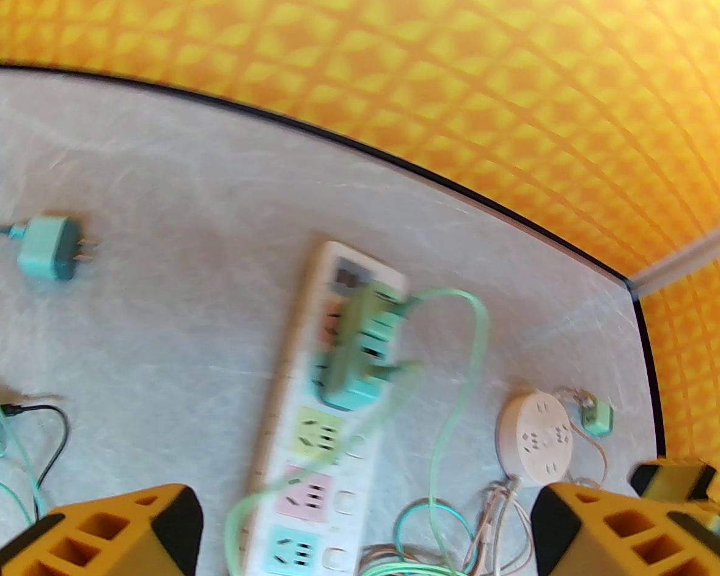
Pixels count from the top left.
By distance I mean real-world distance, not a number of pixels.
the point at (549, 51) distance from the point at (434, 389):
36.3 cm.
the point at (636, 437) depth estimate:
52.0 cm.
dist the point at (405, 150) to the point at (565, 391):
36.0 cm.
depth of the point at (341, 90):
39.7 cm.
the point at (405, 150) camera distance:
47.6 cm.
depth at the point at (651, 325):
69.7 cm.
